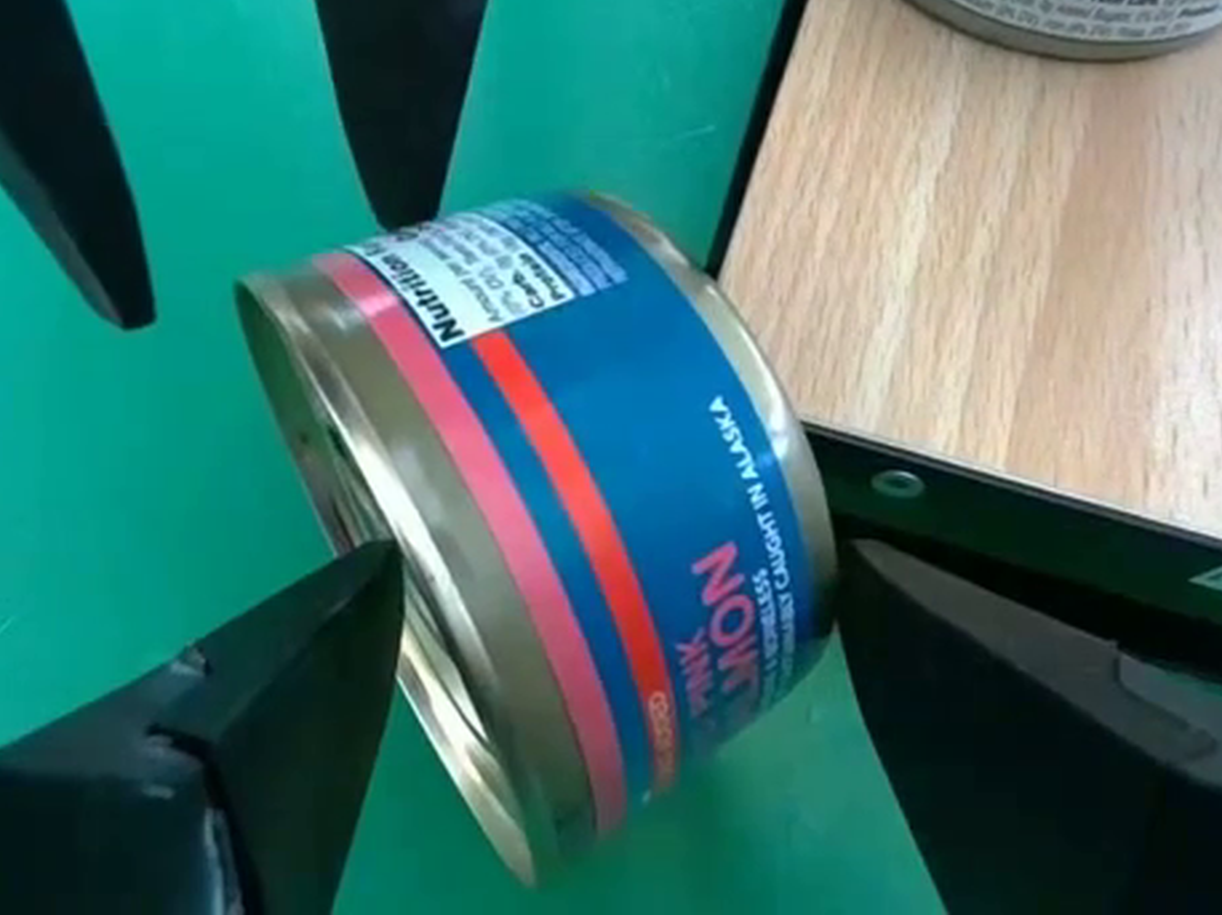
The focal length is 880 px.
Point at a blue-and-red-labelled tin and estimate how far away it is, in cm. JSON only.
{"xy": [532, 409], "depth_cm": 8.8}
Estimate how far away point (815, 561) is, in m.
0.098
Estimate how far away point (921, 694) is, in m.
0.090
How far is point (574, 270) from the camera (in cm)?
9.8
